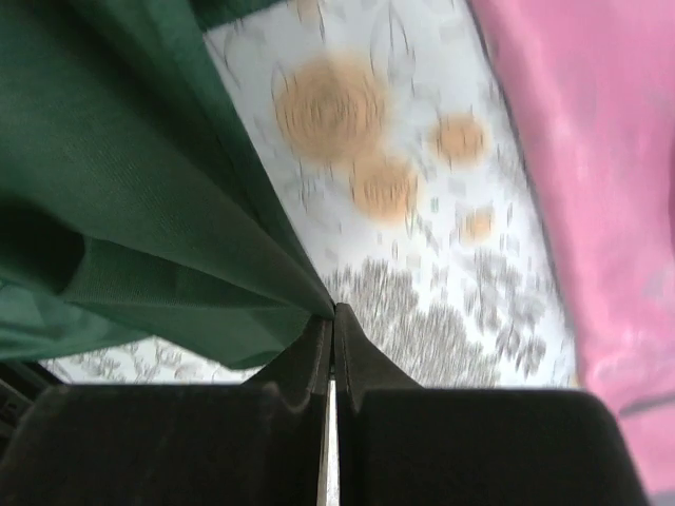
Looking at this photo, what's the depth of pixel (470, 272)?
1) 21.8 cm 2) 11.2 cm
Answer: 1
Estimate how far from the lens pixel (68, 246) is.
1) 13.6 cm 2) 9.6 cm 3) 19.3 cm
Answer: 3
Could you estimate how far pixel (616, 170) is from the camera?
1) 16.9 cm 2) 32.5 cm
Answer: 1
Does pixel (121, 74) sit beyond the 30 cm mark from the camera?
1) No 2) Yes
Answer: 1
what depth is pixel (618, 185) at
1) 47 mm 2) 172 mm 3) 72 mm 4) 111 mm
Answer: 2
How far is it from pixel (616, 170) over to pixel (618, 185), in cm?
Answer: 0.7 cm.
